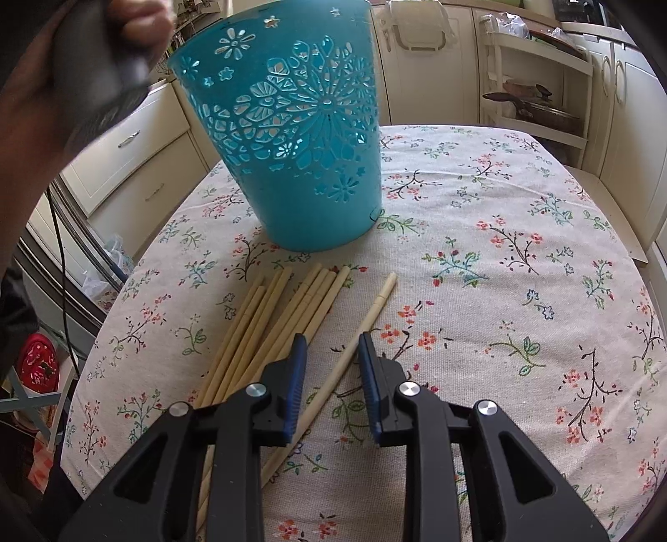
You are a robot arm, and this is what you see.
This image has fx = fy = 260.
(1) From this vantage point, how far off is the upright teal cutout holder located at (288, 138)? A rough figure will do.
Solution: About 12 centimetres
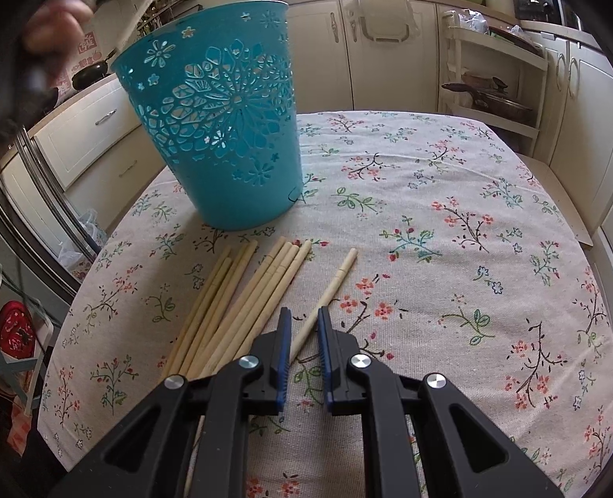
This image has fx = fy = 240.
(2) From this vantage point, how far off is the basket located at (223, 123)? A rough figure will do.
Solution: About 12 centimetres
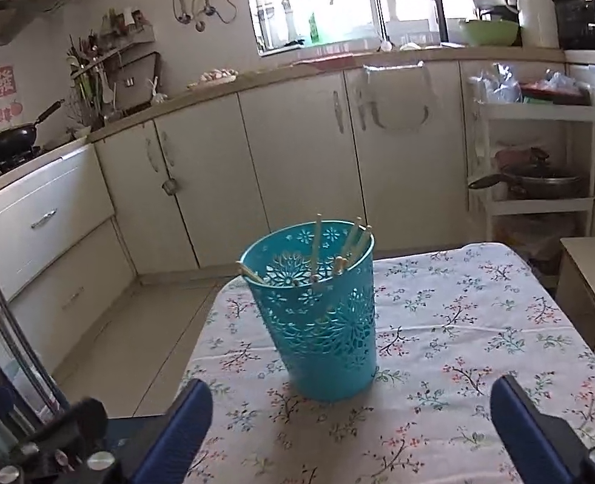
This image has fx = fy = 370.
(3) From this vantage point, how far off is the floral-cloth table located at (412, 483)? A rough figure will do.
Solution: About 26 centimetres
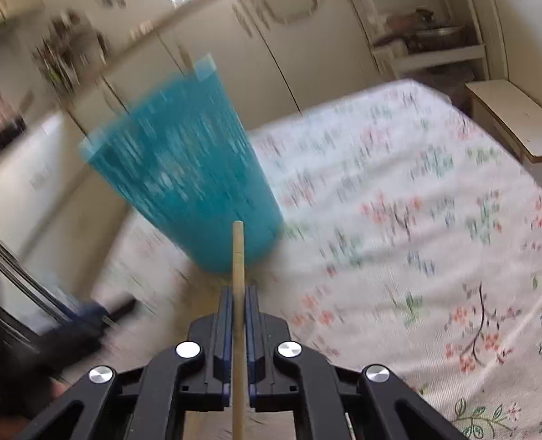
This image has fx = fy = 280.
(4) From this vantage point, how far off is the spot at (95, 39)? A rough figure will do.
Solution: About 127 centimetres
